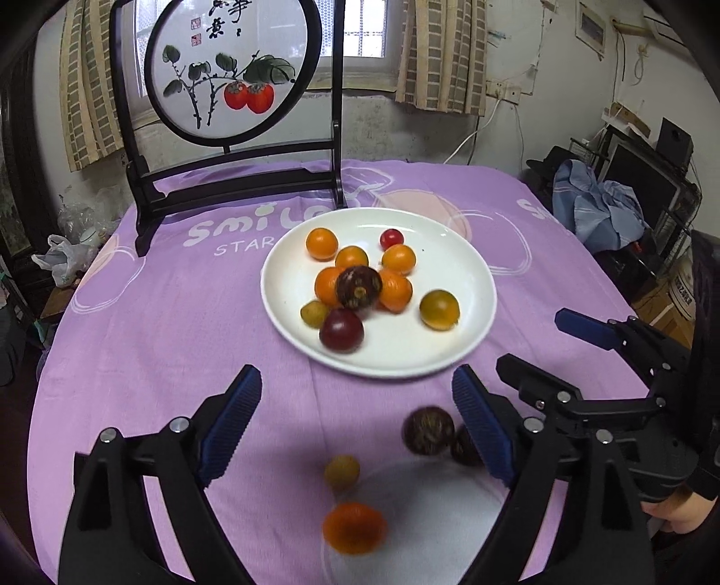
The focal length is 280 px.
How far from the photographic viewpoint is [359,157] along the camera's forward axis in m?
1.012

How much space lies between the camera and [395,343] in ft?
0.862

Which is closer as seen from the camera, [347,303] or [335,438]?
[335,438]

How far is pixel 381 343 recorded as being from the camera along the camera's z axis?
262mm

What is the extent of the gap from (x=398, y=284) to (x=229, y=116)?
336 mm

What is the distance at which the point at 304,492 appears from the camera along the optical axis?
0.563 ft

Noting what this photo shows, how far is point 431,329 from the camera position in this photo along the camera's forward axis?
0.896ft

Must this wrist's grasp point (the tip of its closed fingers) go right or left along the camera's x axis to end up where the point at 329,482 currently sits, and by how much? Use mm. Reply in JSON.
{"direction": "left", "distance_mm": 19}

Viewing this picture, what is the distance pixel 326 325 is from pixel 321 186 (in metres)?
0.283

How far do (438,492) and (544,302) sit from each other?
27.1 cm

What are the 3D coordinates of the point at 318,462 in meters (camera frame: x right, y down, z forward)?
(-0.030, 0.132, 0.189)

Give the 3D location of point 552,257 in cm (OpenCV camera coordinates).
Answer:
(32.1, -6.3, 36.4)

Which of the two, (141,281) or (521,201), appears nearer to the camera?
(141,281)

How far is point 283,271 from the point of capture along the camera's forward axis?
310mm

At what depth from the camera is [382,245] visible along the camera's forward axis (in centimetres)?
34.9

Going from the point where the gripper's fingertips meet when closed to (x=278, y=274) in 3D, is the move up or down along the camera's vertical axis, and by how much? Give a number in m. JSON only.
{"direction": "up", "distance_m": 0.059}

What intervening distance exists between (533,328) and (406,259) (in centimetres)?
17.8

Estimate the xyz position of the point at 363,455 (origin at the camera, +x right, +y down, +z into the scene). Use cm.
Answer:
(0.6, 12.7, 19.5)

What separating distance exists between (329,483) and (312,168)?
54.8 centimetres

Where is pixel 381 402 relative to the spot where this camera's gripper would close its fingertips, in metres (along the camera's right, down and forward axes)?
(0.022, 0.057, 0.096)

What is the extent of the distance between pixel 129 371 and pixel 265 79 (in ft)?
1.275

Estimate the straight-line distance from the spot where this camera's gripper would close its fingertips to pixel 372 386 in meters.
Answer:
0.117

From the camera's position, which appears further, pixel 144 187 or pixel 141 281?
pixel 144 187

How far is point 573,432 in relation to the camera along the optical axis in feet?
0.247

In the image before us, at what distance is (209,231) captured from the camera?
0.382 meters

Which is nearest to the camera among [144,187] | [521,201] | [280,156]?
[144,187]

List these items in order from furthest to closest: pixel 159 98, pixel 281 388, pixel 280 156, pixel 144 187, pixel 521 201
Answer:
1. pixel 280 156
2. pixel 521 201
3. pixel 144 187
4. pixel 159 98
5. pixel 281 388
